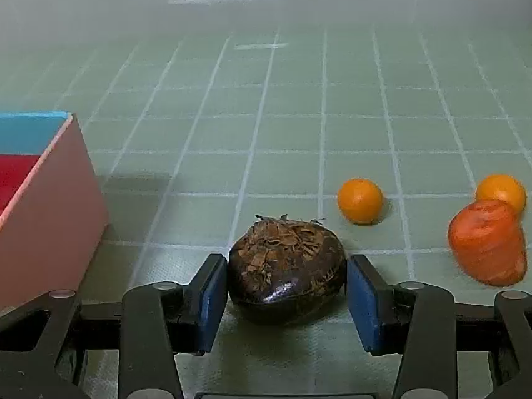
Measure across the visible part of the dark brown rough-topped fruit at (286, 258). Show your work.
Physical size ≈ 3.3 cm
Endpoints: (286, 217), (286, 322)
Apparent size = 322 - 217 = 105 px
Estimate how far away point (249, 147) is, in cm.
24.3
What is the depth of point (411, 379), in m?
0.07
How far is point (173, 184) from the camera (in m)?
0.22
